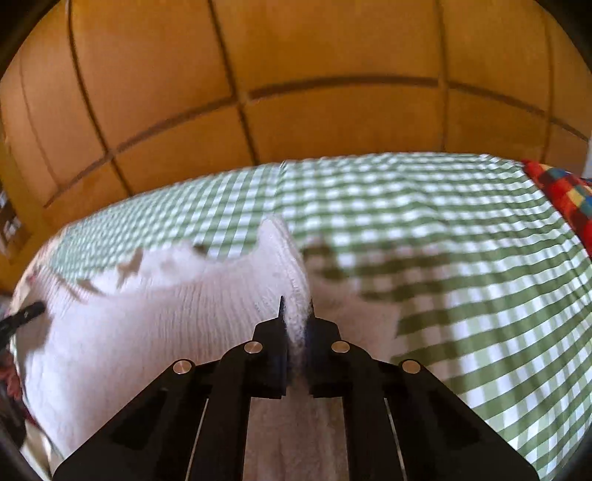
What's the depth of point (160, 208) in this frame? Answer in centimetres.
around 36.9 centimetres
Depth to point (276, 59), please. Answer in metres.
around 0.308 metres
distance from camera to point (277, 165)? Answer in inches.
around 14.6 inches
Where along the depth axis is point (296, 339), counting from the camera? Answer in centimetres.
around 9.9 centimetres
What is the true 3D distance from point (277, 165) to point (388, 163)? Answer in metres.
around 0.186 metres
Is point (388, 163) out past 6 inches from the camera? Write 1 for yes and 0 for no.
1
